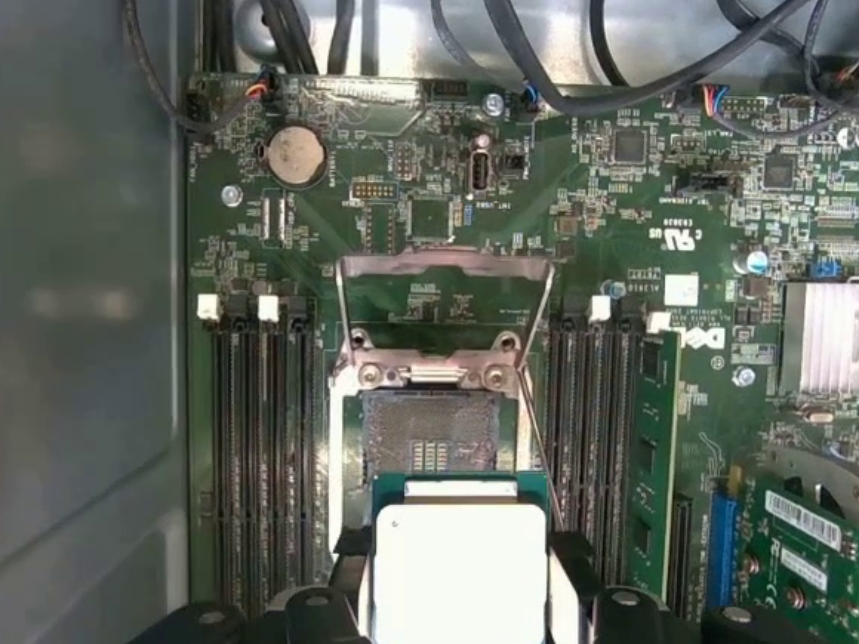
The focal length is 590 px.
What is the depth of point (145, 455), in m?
0.19
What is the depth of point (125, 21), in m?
0.17
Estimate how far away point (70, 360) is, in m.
0.15
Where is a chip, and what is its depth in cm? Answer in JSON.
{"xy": [627, 139], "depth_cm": 22.0}
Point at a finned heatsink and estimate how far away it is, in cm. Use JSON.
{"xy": [840, 327], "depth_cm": 21.7}
